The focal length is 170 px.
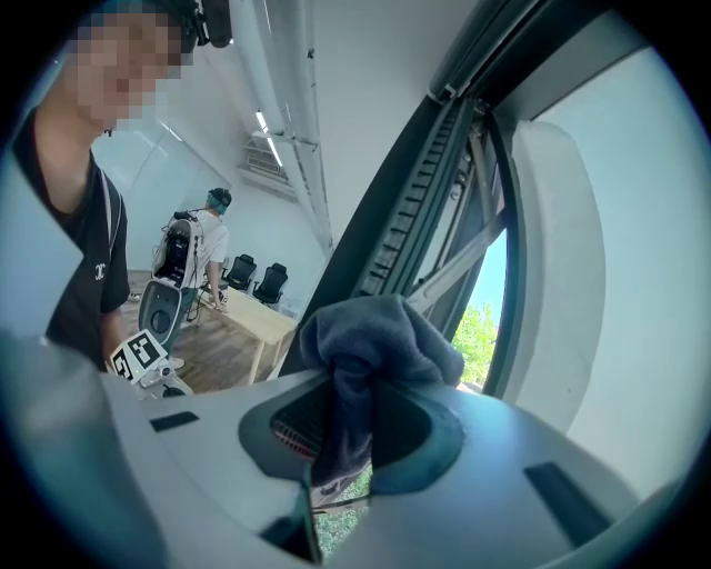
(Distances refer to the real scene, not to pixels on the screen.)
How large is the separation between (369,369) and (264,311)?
76.11 inches

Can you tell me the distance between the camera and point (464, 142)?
0.419 ft

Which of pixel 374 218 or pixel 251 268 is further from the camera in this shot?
pixel 251 268

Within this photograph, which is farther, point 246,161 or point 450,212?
point 246,161

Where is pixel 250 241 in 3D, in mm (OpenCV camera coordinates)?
(-2478, -992, 3430)

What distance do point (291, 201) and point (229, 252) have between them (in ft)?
6.241

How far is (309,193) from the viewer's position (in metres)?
1.566

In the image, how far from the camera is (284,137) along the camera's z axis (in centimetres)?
71.8

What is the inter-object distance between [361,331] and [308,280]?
3.650m

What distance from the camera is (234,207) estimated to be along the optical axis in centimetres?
336.0

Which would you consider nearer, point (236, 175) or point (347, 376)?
point (347, 376)

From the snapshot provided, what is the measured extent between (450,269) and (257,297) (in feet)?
12.279

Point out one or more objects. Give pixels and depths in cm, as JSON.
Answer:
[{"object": "table", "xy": [262, 318], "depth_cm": 153.0}, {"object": "cloth", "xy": [373, 333], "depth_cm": 9.1}]

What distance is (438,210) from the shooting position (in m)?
0.126

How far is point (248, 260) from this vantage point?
129.55 inches

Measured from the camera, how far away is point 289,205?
355.0cm

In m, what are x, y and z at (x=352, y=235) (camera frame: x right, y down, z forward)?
(-0.005, -0.044, 0.147)

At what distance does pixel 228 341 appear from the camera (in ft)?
6.232
